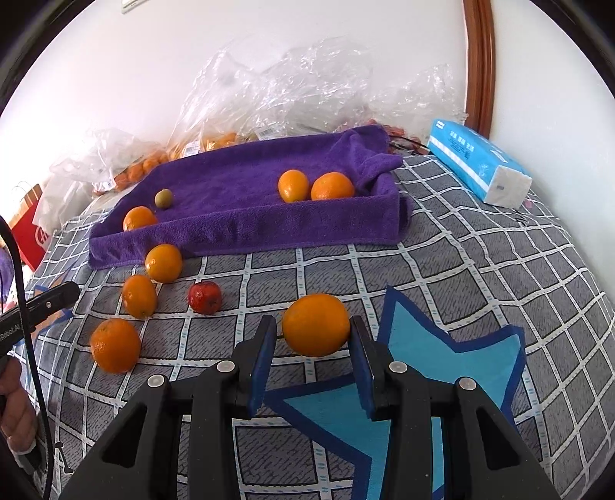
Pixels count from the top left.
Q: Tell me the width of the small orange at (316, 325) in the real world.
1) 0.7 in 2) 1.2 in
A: 2
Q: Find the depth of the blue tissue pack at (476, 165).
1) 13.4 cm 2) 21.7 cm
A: 2
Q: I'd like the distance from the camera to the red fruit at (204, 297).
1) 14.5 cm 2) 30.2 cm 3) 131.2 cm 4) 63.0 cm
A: 1
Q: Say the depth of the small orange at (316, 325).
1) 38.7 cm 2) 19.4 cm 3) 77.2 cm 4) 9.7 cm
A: 4
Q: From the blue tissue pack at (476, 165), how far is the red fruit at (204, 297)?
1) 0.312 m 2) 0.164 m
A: 1
